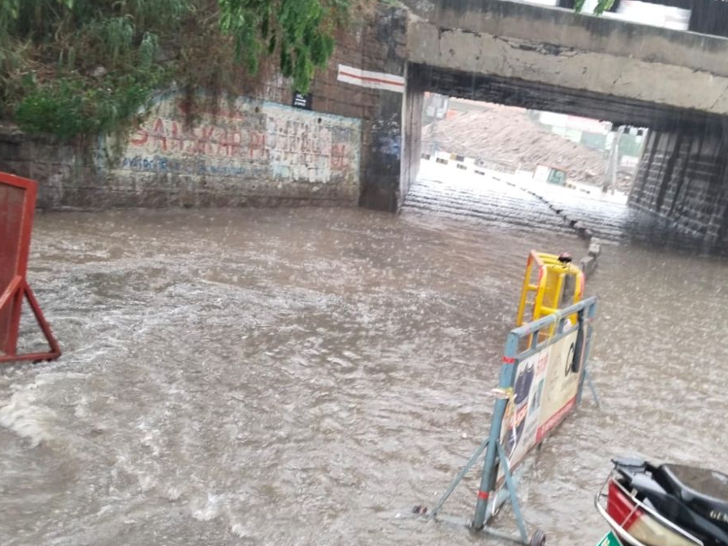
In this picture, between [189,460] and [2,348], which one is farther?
[2,348]

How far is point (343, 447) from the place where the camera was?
489 centimetres

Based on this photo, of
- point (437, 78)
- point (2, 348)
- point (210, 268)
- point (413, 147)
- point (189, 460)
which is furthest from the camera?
point (413, 147)

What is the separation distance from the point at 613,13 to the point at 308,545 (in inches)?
1045

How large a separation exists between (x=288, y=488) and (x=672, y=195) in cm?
2574

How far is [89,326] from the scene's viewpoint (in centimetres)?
655

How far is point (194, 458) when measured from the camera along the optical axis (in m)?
4.47

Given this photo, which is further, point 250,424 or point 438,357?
point 438,357

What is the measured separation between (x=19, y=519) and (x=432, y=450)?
98.1 inches

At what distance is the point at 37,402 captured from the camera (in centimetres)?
492

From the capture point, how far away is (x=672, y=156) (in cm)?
2753

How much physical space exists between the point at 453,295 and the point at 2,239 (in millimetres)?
5782

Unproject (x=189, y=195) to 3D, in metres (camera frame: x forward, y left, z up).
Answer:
(13.40, 3.03, 1.34)

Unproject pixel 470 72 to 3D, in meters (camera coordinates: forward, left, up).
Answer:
(16.20, -2.27, 4.26)

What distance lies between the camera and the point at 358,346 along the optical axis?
7.11 metres

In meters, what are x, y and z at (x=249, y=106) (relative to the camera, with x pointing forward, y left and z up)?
(14.11, 2.09, 3.06)

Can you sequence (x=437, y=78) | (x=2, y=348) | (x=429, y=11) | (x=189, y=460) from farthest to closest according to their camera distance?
1. (x=437, y=78)
2. (x=429, y=11)
3. (x=2, y=348)
4. (x=189, y=460)

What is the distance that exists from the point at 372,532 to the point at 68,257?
611 centimetres

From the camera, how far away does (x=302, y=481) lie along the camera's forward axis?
4370mm

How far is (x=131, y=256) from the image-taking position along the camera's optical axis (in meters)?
9.41

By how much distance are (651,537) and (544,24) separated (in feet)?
47.1

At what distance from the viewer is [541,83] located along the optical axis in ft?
52.4

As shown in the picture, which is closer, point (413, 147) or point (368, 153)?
point (368, 153)
